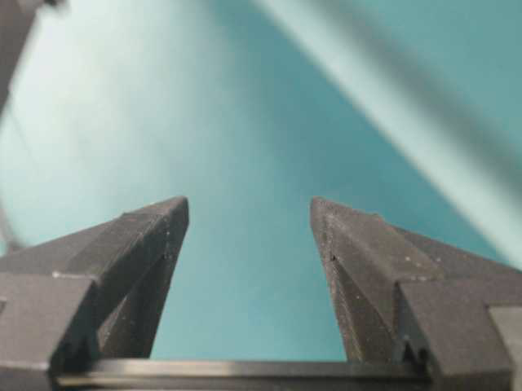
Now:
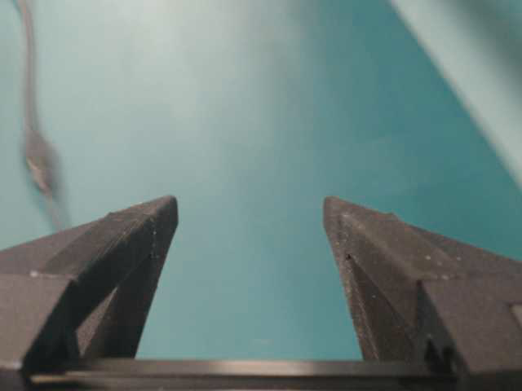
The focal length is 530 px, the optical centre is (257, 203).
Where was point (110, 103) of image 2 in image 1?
[75, 186]
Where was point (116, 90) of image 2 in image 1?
[77, 172]
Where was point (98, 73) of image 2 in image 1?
[54, 157]
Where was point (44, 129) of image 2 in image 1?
[17, 231]
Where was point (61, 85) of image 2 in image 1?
[21, 178]
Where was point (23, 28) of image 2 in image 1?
out of view
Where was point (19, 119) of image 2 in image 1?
out of view
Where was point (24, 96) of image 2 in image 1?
out of view
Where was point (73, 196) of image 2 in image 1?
hidden
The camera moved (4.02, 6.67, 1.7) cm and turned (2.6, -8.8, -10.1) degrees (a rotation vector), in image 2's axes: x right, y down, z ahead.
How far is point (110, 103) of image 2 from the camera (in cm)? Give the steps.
Same point in image 1: (75, 186)
Lens distortion: small
Corrected for the turn = (75, 186) rotated by (-2.6, 8.8, 10.1) degrees = (165, 187)
Disparity in y = 187 - 103 = 84 px
Pixels from centre = 187 - 203 = -16 px
Depth = (focal length * move down - pixels from centre * move ahead) / disparity = (530 * 6.67 - (-16) * 1.7) / 84 = (3535.1 - (-27.2)) / 84 = 3562.3 / 84 = 42.4 cm
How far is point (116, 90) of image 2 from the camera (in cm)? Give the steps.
Same point in image 1: (77, 172)
Lens distortion: small
Corrected for the turn = (77, 172) rotated by (-2.6, 8.8, 10.1) degrees = (170, 174)
Disparity in y = 174 - 90 = 84 px
Pixels from centre = 174 - 203 = -29 px
Depth = (focal length * move down - pixels from centre * move ahead) / disparity = (530 * 6.67 - (-29) * 1.7) / 84 = (3535.1 - (-49.3)) / 84 = 3584.4 / 84 = 42.7 cm
